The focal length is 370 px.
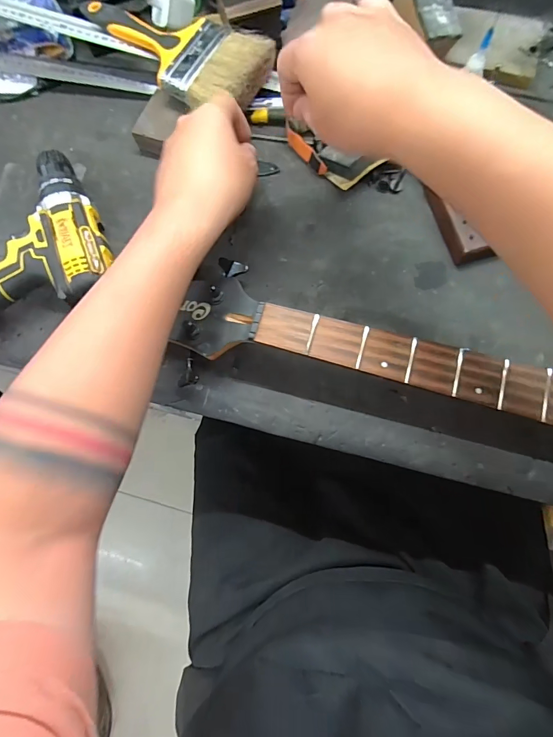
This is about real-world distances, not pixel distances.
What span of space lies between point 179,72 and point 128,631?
1125 millimetres

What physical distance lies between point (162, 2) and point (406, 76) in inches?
16.50

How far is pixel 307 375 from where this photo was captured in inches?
14.44

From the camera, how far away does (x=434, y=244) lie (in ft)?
1.31

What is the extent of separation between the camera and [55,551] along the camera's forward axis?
0.22 meters

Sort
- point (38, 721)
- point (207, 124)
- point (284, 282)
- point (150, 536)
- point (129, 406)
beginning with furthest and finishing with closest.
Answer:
point (150, 536)
point (284, 282)
point (207, 124)
point (129, 406)
point (38, 721)

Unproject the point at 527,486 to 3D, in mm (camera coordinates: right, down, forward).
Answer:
(225, 106, 332)

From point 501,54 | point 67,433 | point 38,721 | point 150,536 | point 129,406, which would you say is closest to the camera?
point 38,721

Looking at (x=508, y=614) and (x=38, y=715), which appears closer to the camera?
(x=38, y=715)

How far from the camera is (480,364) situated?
1.062 ft

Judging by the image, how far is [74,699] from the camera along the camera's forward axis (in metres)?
0.19

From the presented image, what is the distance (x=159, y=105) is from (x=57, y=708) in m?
0.54

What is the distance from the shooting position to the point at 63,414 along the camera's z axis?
0.23 meters

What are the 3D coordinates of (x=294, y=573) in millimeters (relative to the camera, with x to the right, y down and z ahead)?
(22, 254, 465)

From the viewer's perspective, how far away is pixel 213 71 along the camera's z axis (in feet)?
1.35

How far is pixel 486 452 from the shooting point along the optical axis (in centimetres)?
34.5

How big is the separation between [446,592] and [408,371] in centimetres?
30.2

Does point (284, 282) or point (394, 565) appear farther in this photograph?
point (394, 565)

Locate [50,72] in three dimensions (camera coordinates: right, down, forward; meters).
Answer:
(-0.292, -0.382, 0.484)

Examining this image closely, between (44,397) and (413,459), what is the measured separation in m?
0.30

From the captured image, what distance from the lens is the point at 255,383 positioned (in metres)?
0.38

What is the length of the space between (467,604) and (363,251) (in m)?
0.42

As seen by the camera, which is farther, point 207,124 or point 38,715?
point 207,124
